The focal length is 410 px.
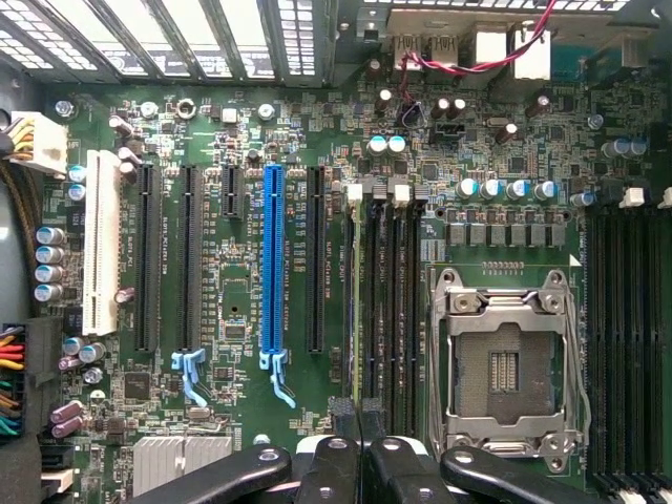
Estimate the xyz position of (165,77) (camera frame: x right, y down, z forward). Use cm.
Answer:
(-8.3, -8.8, 20.0)

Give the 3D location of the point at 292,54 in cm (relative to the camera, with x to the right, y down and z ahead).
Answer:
(-1.8, -8.8, 17.8)

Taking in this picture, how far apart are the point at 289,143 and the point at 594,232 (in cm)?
16.3

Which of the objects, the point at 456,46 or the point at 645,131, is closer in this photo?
the point at 456,46

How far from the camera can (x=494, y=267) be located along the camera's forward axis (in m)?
0.210

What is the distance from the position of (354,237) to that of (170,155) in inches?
3.96

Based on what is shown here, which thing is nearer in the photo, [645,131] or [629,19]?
[629,19]

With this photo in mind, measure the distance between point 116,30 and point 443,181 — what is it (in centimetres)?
15.8

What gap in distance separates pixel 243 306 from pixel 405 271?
83mm

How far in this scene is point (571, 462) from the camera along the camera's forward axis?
0.209 meters

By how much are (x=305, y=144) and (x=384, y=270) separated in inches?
2.95

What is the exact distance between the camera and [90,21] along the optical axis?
157mm

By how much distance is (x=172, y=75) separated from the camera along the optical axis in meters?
0.200

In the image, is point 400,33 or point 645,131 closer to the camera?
point 400,33

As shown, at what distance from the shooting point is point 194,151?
0.207 meters

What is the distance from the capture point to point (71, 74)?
19.6 cm

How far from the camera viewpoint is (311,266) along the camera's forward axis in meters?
0.203

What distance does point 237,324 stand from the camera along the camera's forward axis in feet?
0.671

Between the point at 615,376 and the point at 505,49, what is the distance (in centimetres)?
16.9

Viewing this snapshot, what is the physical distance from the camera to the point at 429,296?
207 mm

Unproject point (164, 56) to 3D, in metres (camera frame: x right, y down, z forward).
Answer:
(-0.076, -0.089, 0.182)
